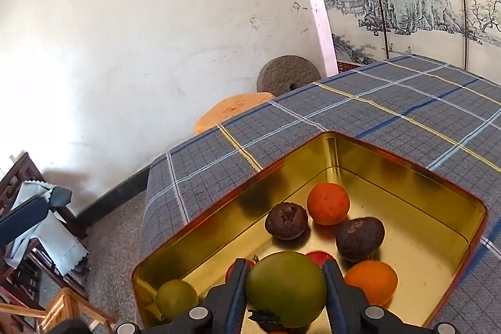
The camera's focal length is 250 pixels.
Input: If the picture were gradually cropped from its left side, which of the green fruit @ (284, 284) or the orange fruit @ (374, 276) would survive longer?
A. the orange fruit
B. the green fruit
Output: A
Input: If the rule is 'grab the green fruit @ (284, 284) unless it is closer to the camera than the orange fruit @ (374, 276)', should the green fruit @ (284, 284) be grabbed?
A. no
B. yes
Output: A
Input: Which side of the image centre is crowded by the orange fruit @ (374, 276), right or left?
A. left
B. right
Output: B
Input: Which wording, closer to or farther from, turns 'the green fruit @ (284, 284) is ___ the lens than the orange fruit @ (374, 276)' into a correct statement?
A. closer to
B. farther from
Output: A
